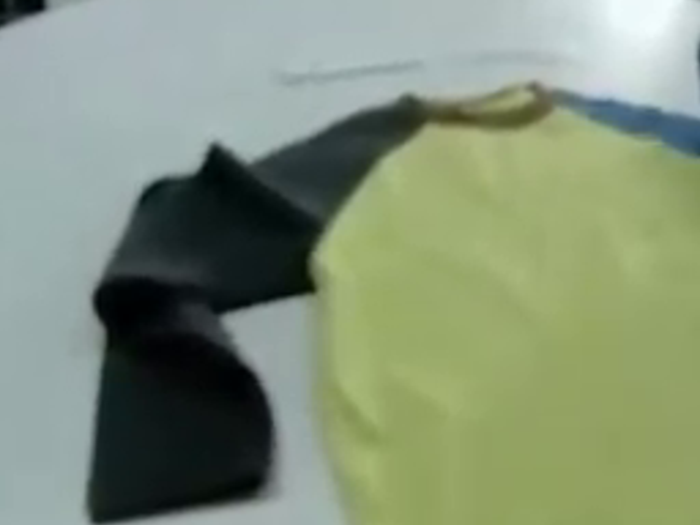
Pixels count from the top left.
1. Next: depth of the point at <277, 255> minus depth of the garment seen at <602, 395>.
Around 8cm deeper.
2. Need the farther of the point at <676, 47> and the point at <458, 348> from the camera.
My answer is the point at <676, 47>.
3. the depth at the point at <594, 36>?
Somewhere near 61cm.
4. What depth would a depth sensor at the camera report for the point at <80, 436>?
It's about 24cm away.
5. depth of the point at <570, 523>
About 19cm from the camera.
